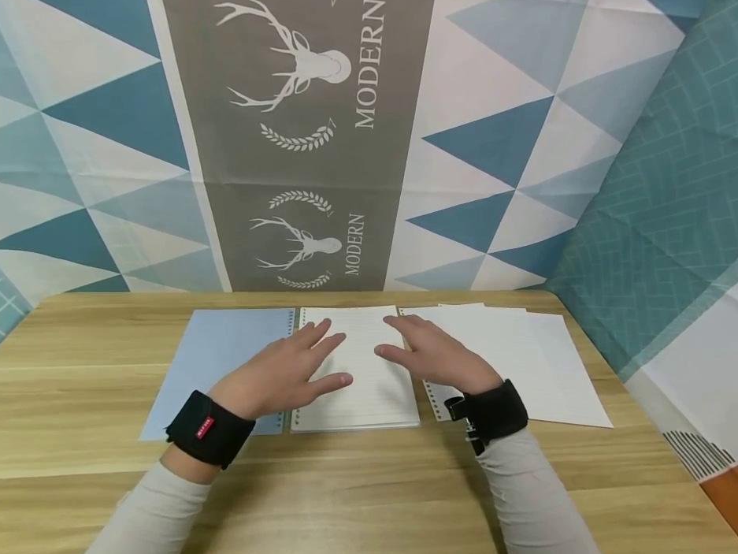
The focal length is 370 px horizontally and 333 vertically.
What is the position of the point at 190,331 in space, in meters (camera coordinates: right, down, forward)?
(-0.298, 0.101, 0.610)

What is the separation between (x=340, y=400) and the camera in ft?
1.74

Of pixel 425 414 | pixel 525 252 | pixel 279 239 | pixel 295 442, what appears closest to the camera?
pixel 295 442

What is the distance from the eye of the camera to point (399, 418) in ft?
1.70

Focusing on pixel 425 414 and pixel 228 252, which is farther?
pixel 228 252

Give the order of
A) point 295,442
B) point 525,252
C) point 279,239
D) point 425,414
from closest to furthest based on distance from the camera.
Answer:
point 295,442 → point 425,414 → point 279,239 → point 525,252

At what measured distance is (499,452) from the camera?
0.37 m

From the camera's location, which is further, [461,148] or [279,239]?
[279,239]

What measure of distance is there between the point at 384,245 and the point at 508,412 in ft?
1.22

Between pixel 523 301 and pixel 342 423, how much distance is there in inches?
17.93

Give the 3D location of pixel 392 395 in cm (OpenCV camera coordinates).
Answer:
(3.5, 19.7, 54.6)

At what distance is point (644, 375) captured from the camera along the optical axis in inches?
22.11

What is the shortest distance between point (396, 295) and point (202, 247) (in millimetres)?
372

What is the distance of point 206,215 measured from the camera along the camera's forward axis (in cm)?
58.7

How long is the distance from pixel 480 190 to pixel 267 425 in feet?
1.65

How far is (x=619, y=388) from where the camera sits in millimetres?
591

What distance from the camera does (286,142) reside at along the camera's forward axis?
515mm

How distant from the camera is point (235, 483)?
1.438 feet

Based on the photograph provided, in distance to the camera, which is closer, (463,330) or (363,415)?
(363,415)

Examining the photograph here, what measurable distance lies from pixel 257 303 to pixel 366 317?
0.21 meters

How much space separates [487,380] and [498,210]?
343mm

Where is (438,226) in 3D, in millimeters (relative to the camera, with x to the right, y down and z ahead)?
(120, -98, 633)

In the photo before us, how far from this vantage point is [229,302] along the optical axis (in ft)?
2.28
